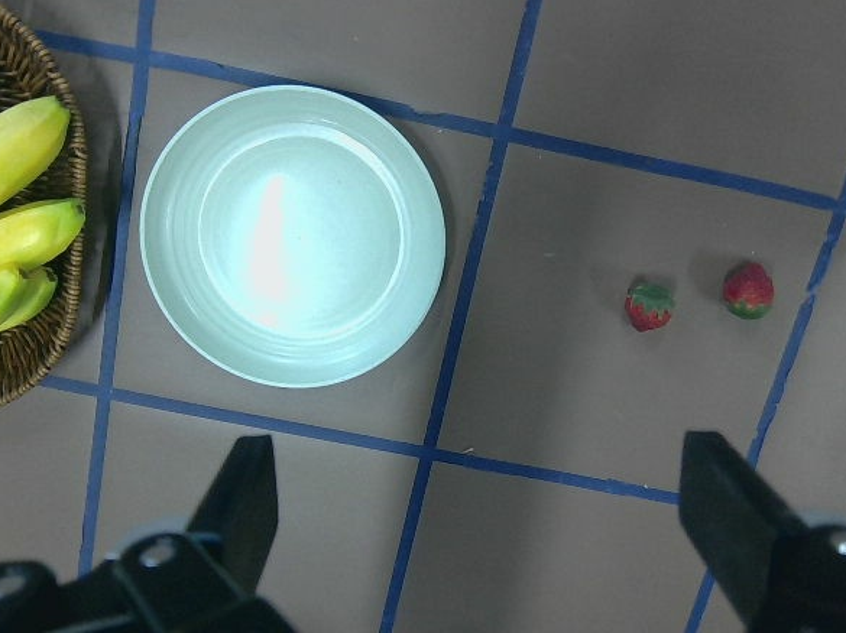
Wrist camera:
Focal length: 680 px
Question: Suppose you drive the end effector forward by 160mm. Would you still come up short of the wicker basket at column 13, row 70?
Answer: Yep

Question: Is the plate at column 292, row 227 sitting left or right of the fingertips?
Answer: Left

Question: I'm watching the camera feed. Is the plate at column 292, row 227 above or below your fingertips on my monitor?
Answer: Above

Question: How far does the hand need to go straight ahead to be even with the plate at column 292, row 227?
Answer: Roughly 300mm

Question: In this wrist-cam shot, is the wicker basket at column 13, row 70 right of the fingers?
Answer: Nope

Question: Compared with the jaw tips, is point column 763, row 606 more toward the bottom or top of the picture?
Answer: Bottom

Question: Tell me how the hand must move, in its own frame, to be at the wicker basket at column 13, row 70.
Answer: Left by 279mm, then up by 116mm, then forward by 289mm

